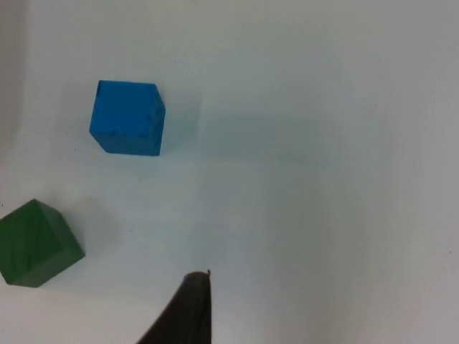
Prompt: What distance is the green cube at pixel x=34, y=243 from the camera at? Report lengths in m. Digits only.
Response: 0.342

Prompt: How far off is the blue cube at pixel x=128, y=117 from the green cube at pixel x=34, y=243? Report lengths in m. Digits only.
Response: 0.126

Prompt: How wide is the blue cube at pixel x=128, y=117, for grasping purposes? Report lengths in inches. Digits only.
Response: 2.6

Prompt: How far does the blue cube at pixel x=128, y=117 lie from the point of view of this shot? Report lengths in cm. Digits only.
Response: 37.0

